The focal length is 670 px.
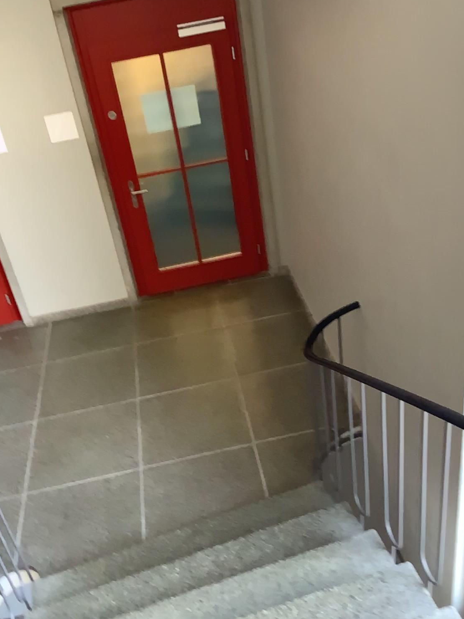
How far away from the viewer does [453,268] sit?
2296 millimetres

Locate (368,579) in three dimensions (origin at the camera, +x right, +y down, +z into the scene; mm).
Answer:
(545, 1076, 2668)

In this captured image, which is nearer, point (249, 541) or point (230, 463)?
point (249, 541)

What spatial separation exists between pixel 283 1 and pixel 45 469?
322cm

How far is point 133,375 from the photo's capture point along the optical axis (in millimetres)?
4983

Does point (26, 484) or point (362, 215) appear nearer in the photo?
point (362, 215)

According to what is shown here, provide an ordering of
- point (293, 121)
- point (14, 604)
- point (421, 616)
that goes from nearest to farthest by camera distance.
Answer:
point (421, 616)
point (14, 604)
point (293, 121)

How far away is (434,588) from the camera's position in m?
2.50

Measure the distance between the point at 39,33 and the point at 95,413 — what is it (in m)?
2.66

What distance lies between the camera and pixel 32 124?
16.1 feet

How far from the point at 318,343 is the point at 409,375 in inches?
58.2

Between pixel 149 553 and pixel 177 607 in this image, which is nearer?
pixel 177 607

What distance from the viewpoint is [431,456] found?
253 cm

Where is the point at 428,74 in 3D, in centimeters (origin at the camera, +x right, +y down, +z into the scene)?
(64, -77, 218)

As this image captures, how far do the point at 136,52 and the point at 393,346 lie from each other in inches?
119

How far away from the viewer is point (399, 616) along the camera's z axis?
7.93 ft

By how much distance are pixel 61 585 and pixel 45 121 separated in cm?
326

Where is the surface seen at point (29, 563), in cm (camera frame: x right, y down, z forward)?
(-109, 137, 358)

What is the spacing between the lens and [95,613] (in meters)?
2.91

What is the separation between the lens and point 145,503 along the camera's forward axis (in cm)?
390

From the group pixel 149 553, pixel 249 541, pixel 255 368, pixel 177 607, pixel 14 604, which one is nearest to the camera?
pixel 14 604

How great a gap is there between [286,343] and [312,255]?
77cm

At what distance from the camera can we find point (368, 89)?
2.80 meters
